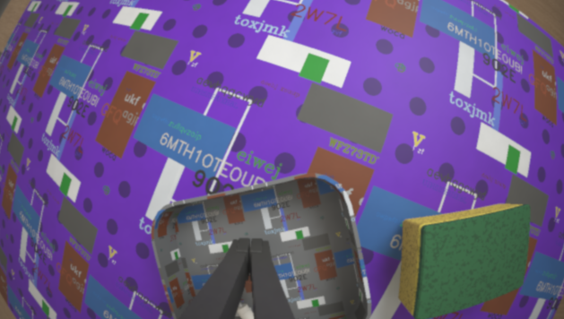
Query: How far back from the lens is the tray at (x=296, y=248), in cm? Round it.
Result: 16 cm
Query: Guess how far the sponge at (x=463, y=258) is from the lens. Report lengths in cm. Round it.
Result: 11 cm
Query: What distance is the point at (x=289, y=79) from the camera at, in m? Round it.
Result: 0.17 m
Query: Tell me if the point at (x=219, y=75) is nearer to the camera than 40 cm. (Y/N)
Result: Y
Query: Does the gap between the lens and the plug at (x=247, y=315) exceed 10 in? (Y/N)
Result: N
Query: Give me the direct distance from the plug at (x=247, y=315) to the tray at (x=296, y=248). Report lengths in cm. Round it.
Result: 6 cm
